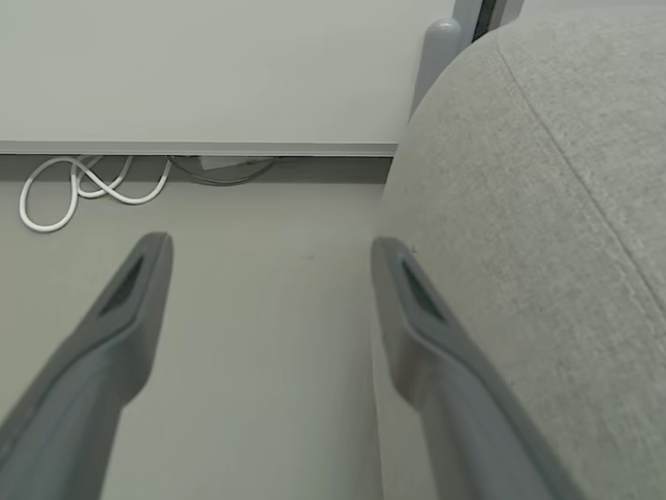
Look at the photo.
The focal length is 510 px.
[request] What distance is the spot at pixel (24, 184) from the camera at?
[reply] 66.5 cm
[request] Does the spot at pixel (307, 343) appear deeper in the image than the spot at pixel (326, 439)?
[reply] Yes
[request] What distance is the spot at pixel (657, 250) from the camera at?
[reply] 15.8 cm
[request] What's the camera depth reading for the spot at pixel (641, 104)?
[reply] 20.6 cm
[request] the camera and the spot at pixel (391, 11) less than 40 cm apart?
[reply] No
